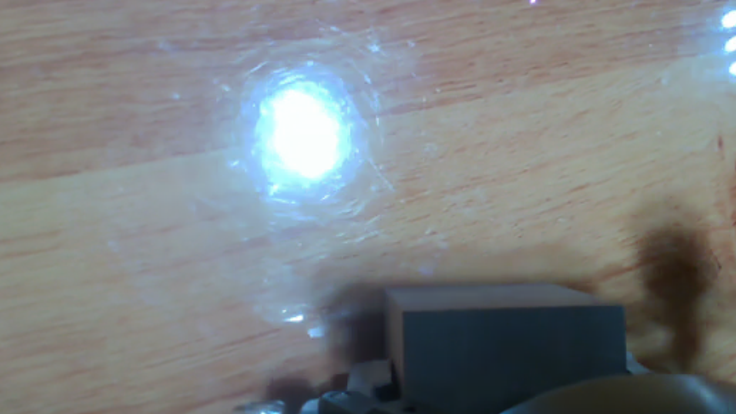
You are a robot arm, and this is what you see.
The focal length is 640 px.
### How far does the point at [335, 268] lie from the point of view of this shot? Round it.
about 9 in

### Out of the small block at [503, 342] and the board at [123, 221], which is closer in?
the small block

### what depth is the point at [412, 147] at
Round it.
about 9 in

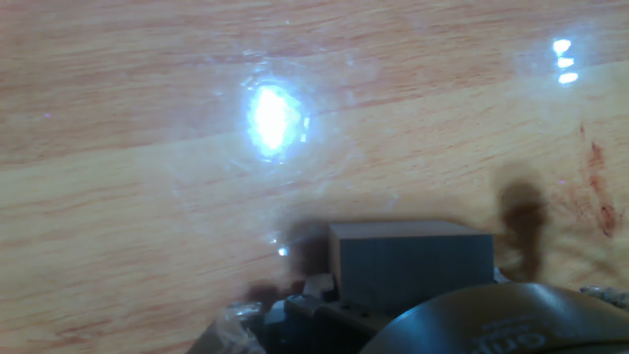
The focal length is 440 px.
### How far does the small block at [409, 261] lie from the point of view of this shot? Round it.
about 6 in

### what depth is the point at [538, 93] at
Round it.
about 9 in

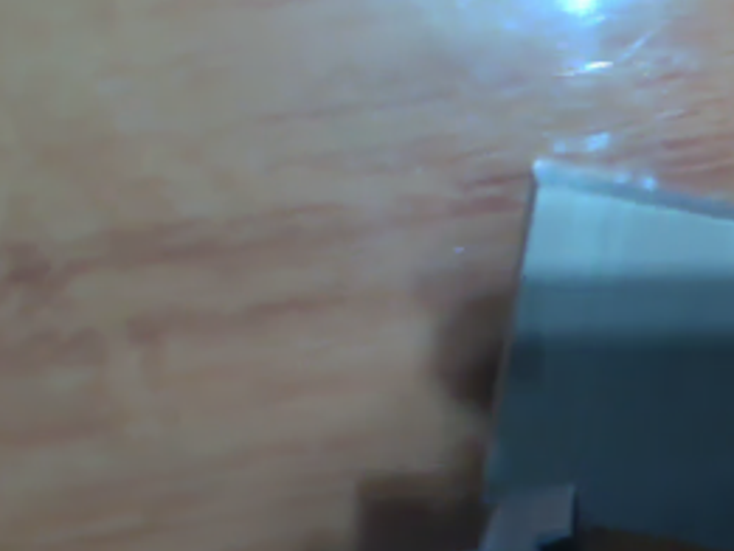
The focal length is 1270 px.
### How far does the point at [420, 400] lie from the point of view of this shot? Round it.
about 11 in

### what depth is the block at [667, 369] at
Round it.
about 9 in

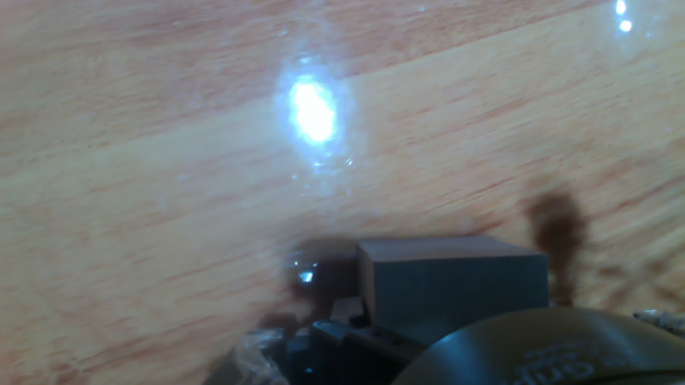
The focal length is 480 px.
### How far does the block at [450, 280] lie from the point of view of this shot? Round it.
about 6 in

### what depth is the point at [285, 153] at
Round it.
about 8 in

